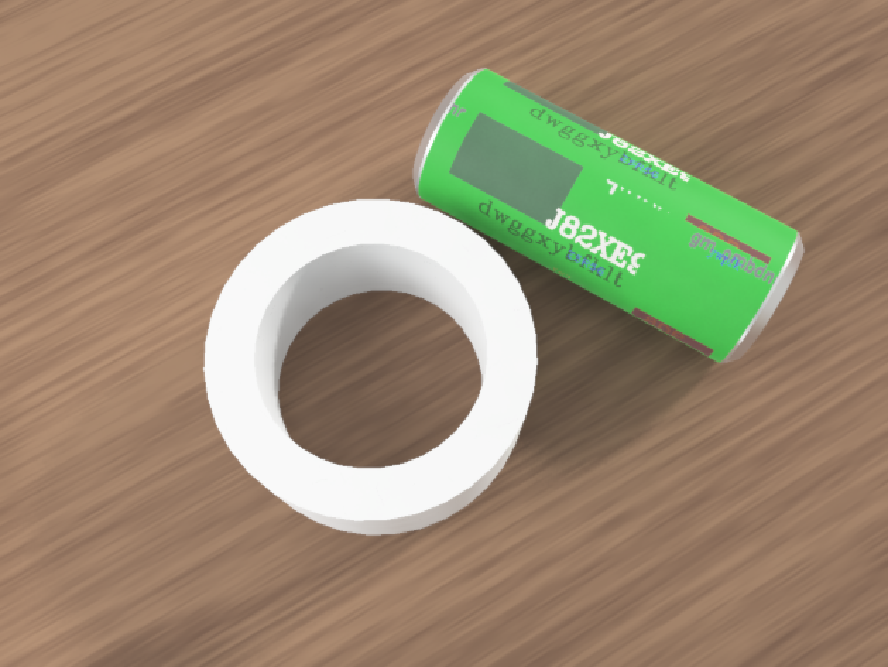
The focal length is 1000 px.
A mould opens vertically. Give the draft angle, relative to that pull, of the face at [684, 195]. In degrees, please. 70
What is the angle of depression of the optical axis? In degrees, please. 73
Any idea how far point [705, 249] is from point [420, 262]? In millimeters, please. 96
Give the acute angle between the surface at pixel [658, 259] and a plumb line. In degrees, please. 56
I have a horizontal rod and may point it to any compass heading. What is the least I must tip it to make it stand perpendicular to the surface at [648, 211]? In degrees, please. 83
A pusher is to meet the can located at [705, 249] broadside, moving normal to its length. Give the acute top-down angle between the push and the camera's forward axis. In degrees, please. 31
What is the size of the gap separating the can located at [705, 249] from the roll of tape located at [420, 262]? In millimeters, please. 11
